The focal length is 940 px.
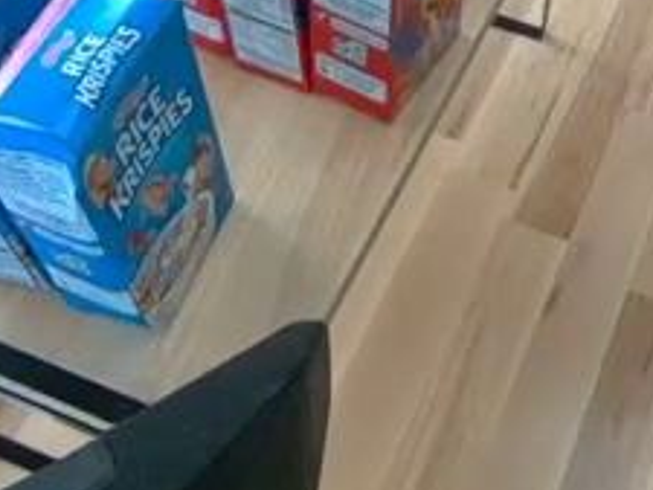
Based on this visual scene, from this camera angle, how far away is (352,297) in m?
0.568

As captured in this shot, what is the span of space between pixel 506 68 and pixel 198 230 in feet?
1.081

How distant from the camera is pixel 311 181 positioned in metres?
0.434

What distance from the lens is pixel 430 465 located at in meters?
0.511

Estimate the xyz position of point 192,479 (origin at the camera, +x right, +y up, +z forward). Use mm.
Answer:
(-9, -17, 72)

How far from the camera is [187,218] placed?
0.389 m

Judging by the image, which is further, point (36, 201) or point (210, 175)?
point (210, 175)

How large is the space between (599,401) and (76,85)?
34.3cm

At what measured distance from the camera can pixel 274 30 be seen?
43.0cm

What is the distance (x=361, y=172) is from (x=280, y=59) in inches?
2.60

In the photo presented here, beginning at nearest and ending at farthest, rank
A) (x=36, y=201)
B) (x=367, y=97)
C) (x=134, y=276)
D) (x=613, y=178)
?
(x=36, y=201)
(x=134, y=276)
(x=367, y=97)
(x=613, y=178)

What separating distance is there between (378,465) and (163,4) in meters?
0.286

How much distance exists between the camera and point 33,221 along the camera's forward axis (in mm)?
345

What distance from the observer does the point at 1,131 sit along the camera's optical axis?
1.001 feet

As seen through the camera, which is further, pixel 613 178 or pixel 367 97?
pixel 613 178

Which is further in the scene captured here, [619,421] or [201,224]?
[619,421]

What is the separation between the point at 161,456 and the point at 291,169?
0.366 meters

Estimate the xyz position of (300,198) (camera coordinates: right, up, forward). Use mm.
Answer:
(-10, 21, 429)

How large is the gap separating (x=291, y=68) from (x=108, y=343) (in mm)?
149

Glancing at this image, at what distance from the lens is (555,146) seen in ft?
2.011

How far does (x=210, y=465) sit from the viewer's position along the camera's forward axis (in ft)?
0.244

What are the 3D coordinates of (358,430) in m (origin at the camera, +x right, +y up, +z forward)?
(0.019, -0.102, 0.526)

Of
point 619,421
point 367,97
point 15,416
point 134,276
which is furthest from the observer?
point 15,416
